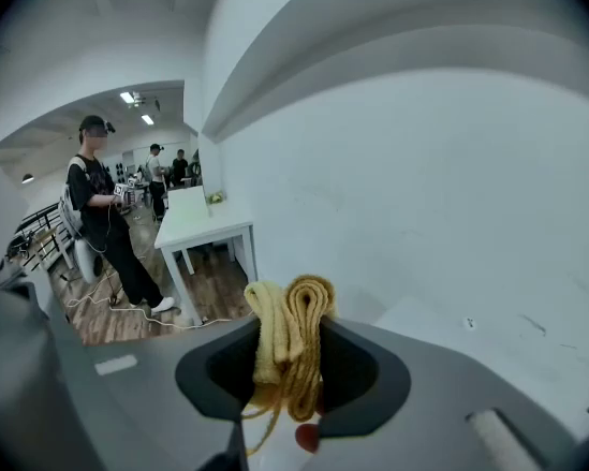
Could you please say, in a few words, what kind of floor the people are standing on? A brown wood-look floor
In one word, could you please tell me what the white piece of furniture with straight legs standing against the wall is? Table
nearer the camera? point column 250, row 238 or the point seen at column 290, row 334 the point seen at column 290, row 334
Can you tell how far point column 227, row 180 is from the camera? In cm, please. Roughly is fine. approx. 145 cm
Point column 327, row 200 — depth? In cm, please. Roughly is fine. approx. 45 cm
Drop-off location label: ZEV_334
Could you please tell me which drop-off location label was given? The drop-off location label is ZEV_334.
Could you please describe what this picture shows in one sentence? A gripper with dark jaws holds a folded yellow item above a grey surface, while people stand in a white-walled room in the background.
